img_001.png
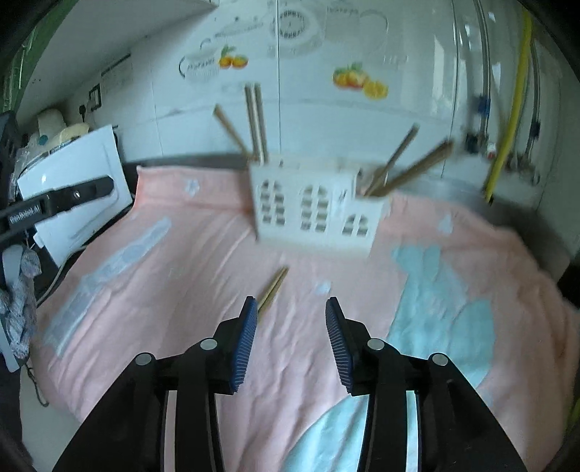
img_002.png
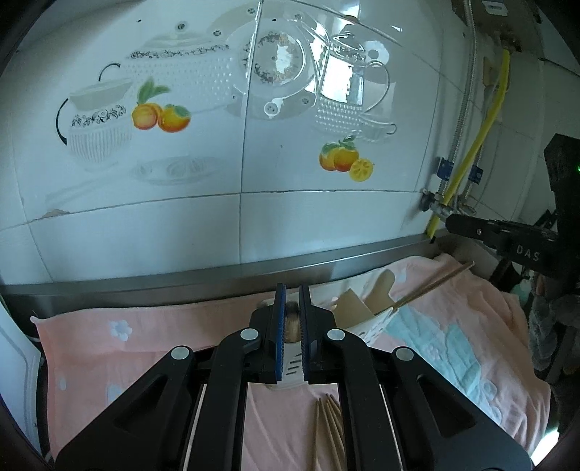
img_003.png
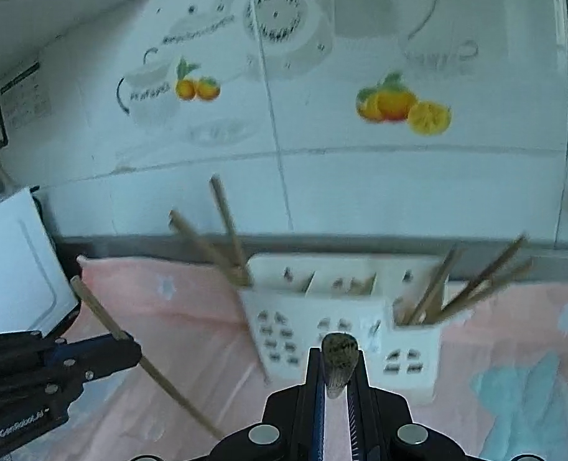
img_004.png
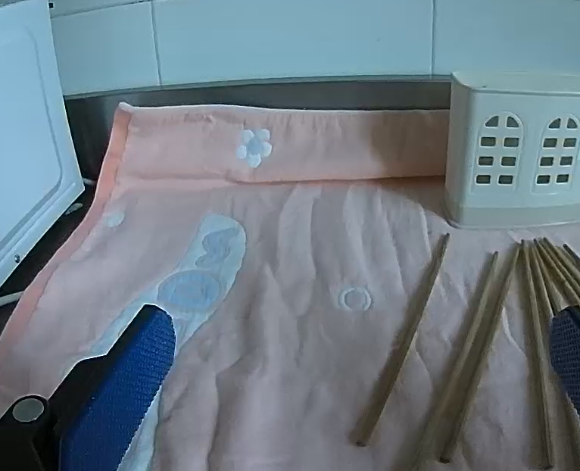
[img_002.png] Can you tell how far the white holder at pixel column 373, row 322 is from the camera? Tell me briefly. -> Around 0.23 meters.
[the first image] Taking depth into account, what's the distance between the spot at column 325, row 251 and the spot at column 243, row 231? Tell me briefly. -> Close to 0.15 meters.
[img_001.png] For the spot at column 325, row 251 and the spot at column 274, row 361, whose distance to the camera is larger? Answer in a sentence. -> It would be the spot at column 325, row 251.
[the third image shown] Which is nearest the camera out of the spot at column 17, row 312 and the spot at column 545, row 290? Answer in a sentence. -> That's the spot at column 545, row 290.
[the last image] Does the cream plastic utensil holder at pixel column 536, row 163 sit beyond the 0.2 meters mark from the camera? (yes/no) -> Yes
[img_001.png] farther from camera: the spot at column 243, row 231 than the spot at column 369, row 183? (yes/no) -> Yes
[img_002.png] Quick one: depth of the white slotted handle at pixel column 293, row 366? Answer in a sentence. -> It's 0.23 meters away.
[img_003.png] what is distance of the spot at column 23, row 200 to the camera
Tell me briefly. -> Looks like 0.53 meters.
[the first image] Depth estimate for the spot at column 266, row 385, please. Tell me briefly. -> 0.20 meters, roughly.
